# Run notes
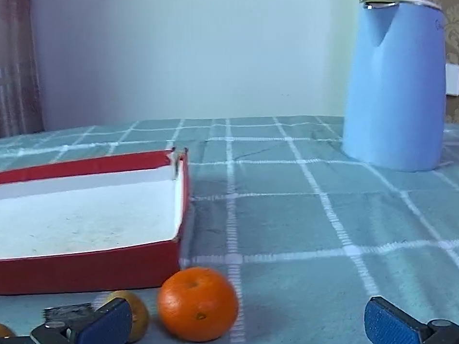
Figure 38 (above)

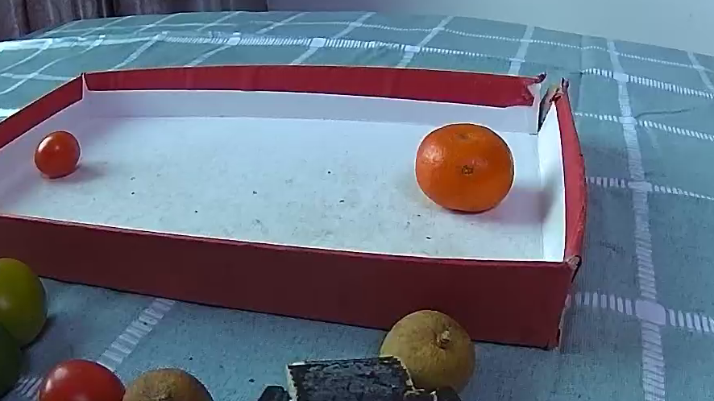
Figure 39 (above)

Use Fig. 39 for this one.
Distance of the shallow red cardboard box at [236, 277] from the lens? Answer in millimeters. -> Estimated at 210 millimeters.
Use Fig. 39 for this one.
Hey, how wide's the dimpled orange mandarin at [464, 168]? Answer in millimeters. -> About 45 millimeters.
